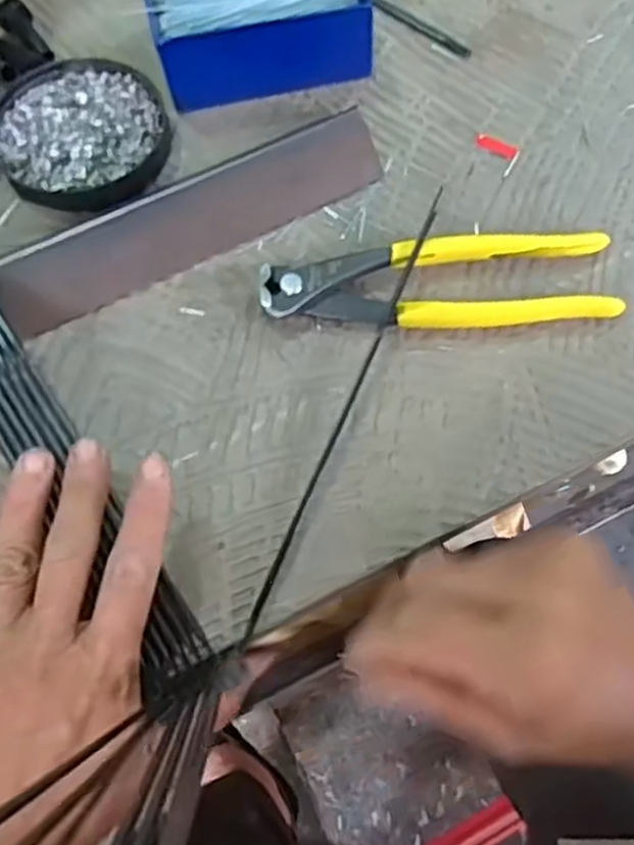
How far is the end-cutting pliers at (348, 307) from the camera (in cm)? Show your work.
Edge pixels: (269, 316), (623, 300)
Real size parallel to the image plane ≈ 16.6 cm
Apparent size = √((623 − 269)² + (316 − 300)²) = 354 px
Focal length ≈ 760 px
Distance = focal length × real size / apparent size = 760 × 16.6 / 354 = 35.6 cm
